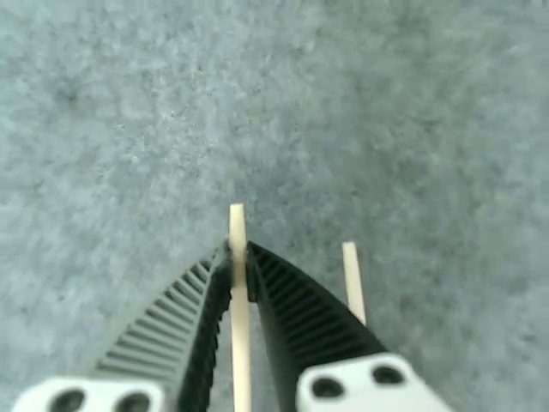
distance from camera to the chopstick at column 238, row 223? Roughly is fine.
135 millimeters

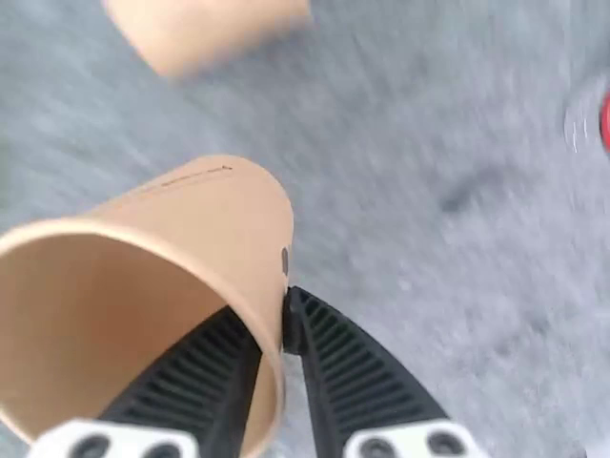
distance from camera to pixel column 206, row 353? Roughly is fine.
100 millimeters

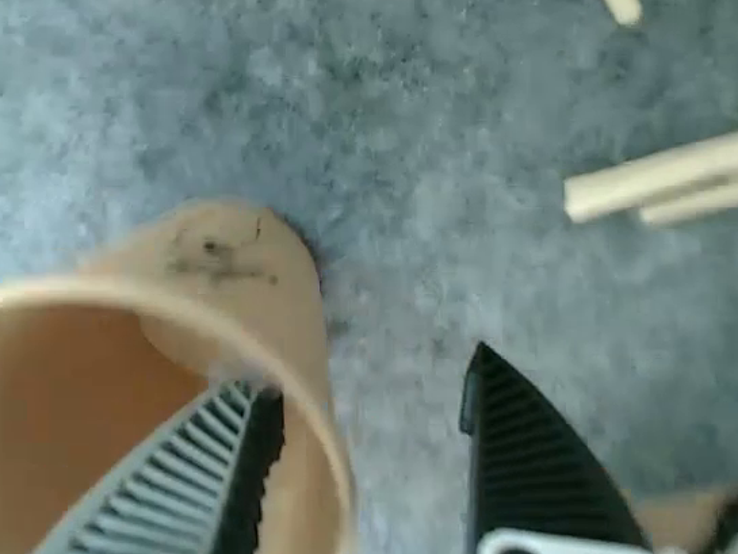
distance from camera to pixel column 60, row 174? Roughly is fine.
170 millimeters

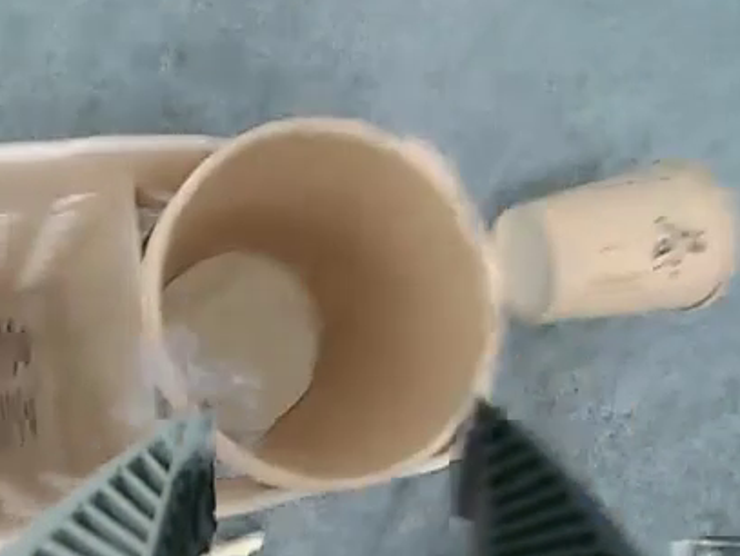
distance from camera to pixel column 619, row 400? Roughly is fine.
392 millimeters

